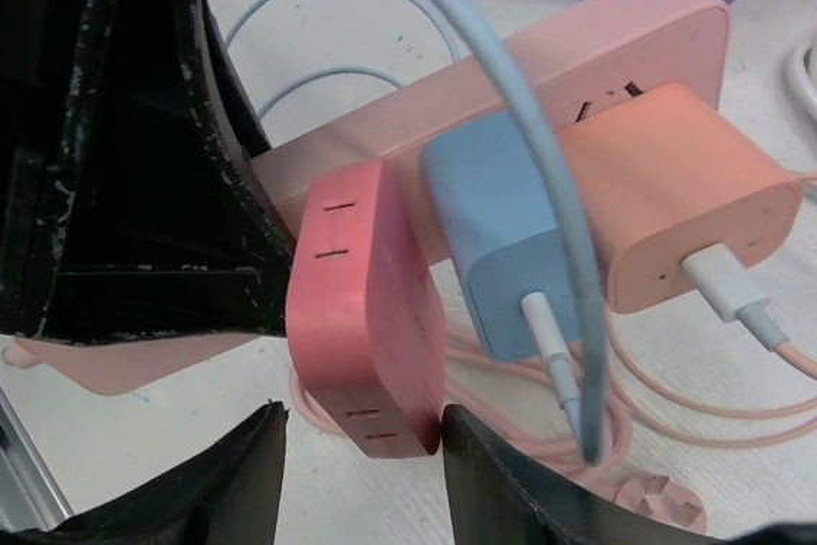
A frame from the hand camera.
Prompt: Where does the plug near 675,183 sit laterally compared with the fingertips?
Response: Should be 65 mm right.

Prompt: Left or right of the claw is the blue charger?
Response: The answer is right.

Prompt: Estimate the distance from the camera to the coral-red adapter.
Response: 103 mm from the camera.

